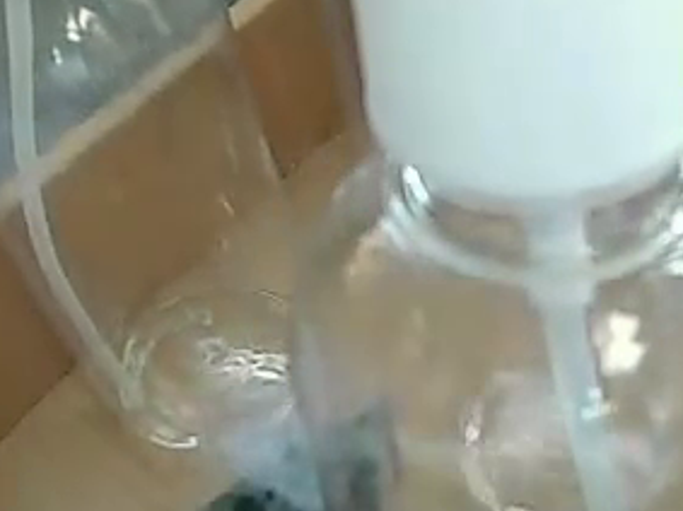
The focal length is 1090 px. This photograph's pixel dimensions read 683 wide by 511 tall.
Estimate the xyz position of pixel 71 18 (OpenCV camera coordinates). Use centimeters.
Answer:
(-3.2, -2.9, 13.6)

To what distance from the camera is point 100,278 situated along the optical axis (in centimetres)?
17.4

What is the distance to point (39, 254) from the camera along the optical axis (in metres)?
0.163

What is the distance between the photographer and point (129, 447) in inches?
7.74

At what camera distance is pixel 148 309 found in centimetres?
19.3

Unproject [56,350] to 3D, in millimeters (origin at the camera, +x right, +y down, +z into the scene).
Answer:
(-51, 17, 203)

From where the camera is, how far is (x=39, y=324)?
0.647 ft

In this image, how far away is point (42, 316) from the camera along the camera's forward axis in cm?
19.7

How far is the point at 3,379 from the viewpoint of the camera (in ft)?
0.646

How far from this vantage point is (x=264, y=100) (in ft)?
0.740

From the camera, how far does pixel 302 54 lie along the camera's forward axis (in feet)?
0.746
